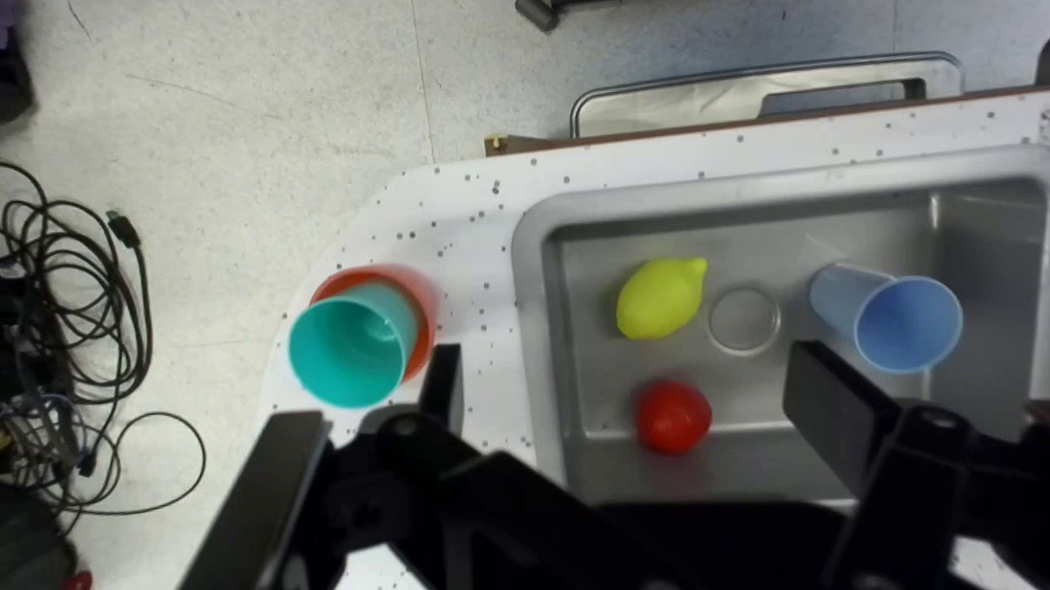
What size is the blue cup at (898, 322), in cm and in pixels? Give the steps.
Real size ≈ 6.8 cm
Opposite edges: (813, 309), (960, 333)
Size in pixels = √((960 − 813)² + (333 − 309)²) = 149 px
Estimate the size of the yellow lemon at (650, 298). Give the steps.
Real size ≈ 4.5 cm
Opposite edges: (618, 298), (700, 298)
Size in pixels = 700 − 618 = 82 px
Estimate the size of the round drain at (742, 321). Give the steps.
Real size ≈ 4.0 cm
Opposite edges: (709, 321), (779, 321)
Size in pixels = 779 − 709 = 70 px
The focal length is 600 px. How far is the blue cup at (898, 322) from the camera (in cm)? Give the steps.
Distance = focal length × real size ÷ size in pixels = 600 × 6.8 ÷ 149 = 27.4 cm
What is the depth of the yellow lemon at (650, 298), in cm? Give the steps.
Distance = focal length × real size ÷ size in pixels = 600 × 4.5 ÷ 82 = 32.9 cm
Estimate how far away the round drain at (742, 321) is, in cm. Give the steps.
Distance = focal length × real size ÷ size in pixels = 600 × 4.0 ÷ 70 = 34.3 cm
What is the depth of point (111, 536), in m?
1.050
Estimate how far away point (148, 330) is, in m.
0.941
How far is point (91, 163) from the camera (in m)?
0.883
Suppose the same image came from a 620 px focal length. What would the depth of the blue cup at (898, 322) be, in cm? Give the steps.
Distance = focal length × real size ÷ size in pixels = 620 × 6.8 ÷ 149 = 28.3 cm
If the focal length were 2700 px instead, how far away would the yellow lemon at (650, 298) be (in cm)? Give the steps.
Distance = focal length × real size ÷ size in pixels = 2700 × 4.5 ÷ 82 = 148.2 cm
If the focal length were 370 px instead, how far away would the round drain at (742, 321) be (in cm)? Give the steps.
Distance = focal length × real size ÷ size in pixels = 370 × 4.0 ÷ 70 = 21.1 cm
